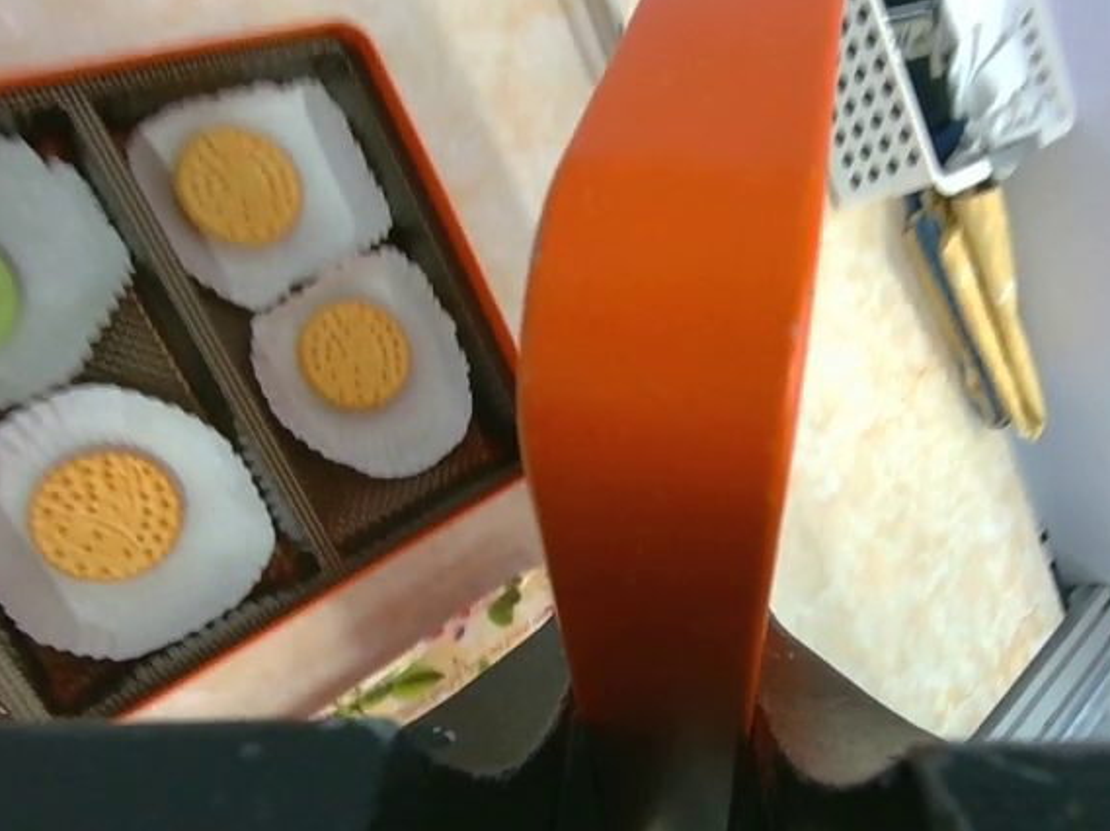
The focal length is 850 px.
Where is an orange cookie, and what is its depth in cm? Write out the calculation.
Position in the image: (108, 514)
Edge pixels: (105, 451), (105, 582)
Apparent span = 582 - 451 = 131 px
Physical span ~ 4.8 cm
Depth = focal length * physical span / apparent span = 850 * 4.8 / 131 = 31.1 cm
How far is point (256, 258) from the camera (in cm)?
35.1
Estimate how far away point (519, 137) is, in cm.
43.9
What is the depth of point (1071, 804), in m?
0.032
